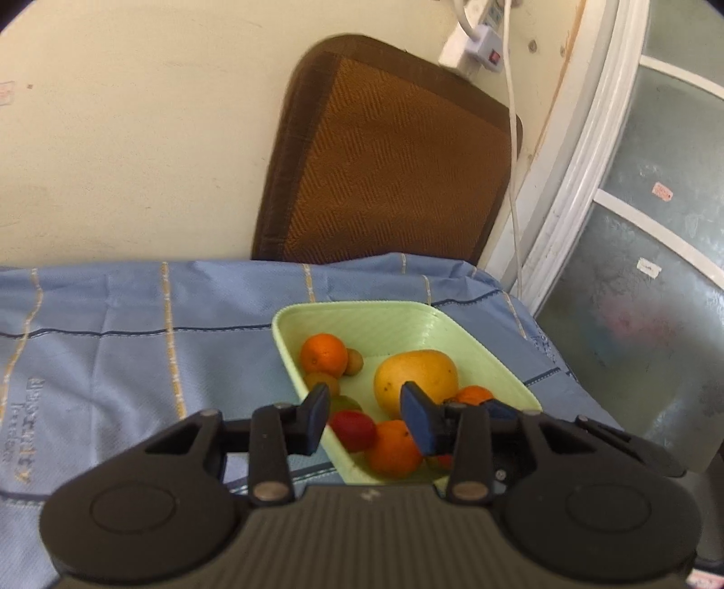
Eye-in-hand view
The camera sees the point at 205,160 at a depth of 28.3 centimeters.
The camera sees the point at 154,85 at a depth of 21.0 centimeters.
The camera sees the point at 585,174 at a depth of 42.9 centimeters.
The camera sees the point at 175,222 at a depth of 30.4 centimeters.
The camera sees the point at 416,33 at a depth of 28.9 centimeters.
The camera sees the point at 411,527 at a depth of 5.0 centimeters.
